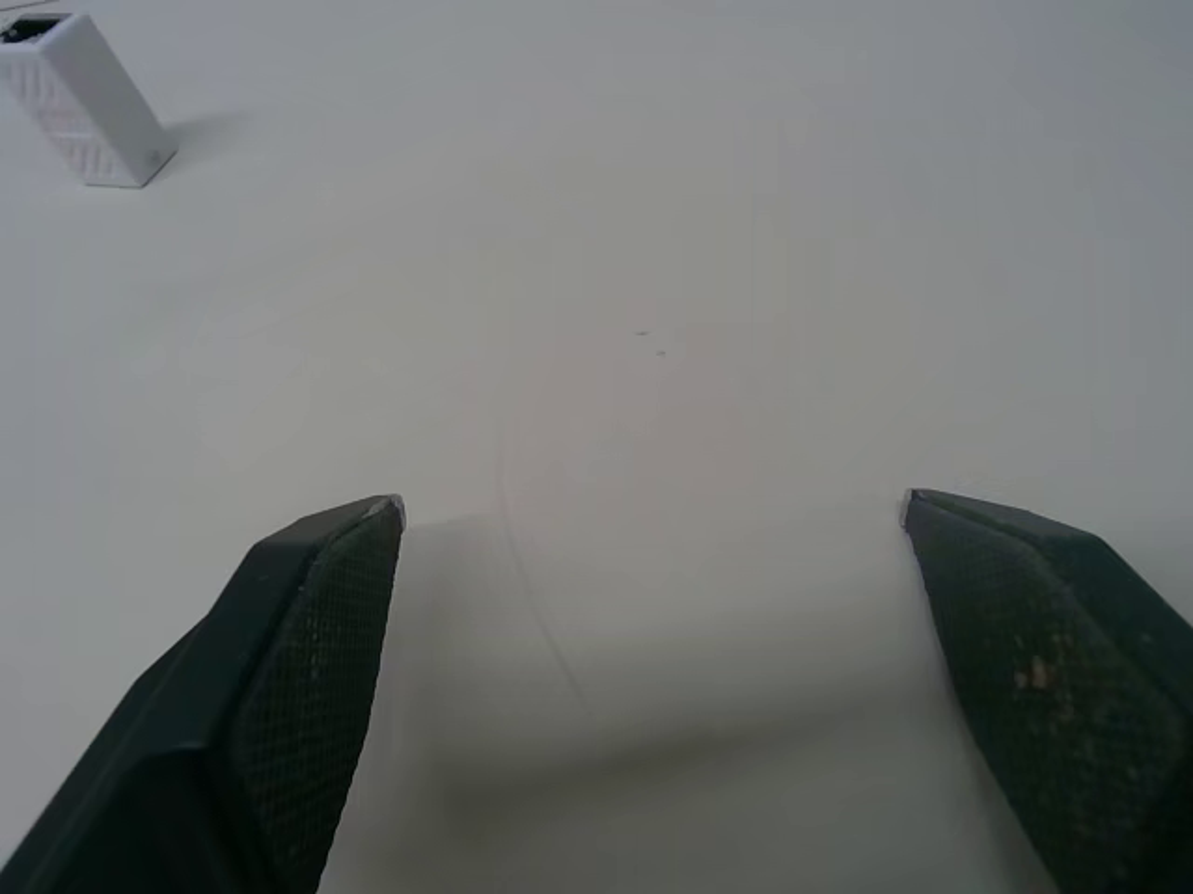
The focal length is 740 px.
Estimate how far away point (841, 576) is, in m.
0.099
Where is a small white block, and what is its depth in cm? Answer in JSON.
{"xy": [86, 123], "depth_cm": 17.0}
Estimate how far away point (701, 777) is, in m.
0.088
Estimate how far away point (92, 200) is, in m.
0.180
